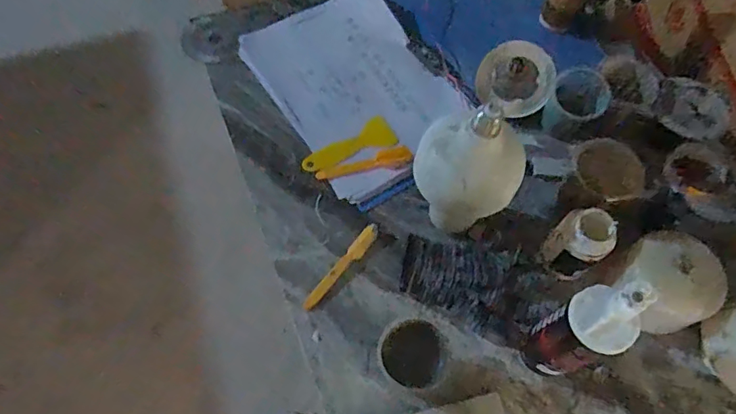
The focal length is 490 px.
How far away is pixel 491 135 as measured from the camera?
46.3 cm

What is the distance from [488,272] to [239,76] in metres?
0.424

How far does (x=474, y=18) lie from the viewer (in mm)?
738

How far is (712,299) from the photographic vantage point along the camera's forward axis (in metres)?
0.478

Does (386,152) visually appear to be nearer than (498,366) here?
No

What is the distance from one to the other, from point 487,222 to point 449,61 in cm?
26.3

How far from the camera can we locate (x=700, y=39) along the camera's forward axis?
72.3 cm

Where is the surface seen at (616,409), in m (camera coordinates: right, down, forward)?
(0.255, 0.207, 0.503)

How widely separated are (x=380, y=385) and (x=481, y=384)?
0.104 metres

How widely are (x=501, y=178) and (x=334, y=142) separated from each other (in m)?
0.241

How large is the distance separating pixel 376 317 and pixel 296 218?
0.495 ft

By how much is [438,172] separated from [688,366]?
34.0cm

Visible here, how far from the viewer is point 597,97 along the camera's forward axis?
23.07 inches

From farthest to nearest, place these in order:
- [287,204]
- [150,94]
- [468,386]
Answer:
[150,94], [287,204], [468,386]

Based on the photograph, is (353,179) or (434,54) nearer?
(353,179)

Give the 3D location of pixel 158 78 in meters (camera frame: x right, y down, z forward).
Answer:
(-0.776, -0.476, 1.823)

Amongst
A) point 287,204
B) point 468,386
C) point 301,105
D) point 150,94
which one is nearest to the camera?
point 468,386

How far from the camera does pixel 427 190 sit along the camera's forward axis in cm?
50.6

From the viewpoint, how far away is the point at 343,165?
623 mm

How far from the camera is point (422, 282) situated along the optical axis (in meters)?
0.557

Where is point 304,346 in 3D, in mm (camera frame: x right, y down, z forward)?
(-67, 148, 522)

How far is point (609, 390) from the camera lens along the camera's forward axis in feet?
1.678

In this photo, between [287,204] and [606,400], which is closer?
[606,400]
